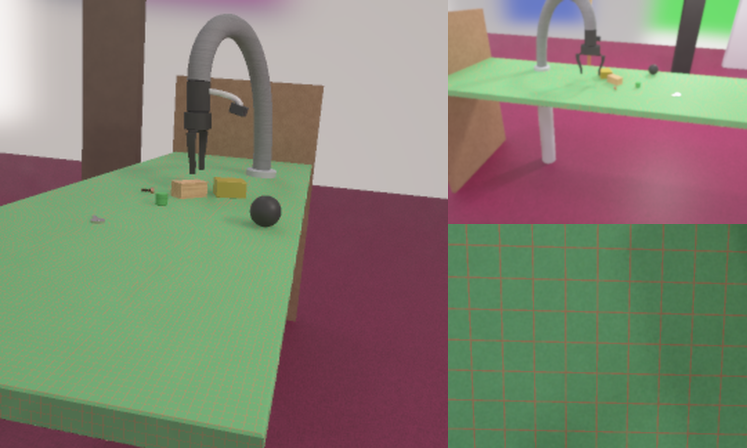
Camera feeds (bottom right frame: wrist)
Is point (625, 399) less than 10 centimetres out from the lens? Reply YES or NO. NO.
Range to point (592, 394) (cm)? 18.9
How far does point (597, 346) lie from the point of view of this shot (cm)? 18.6
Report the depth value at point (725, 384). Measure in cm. 18.6
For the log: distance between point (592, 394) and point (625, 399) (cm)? 0.9
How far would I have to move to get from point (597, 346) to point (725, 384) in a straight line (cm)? 3.5
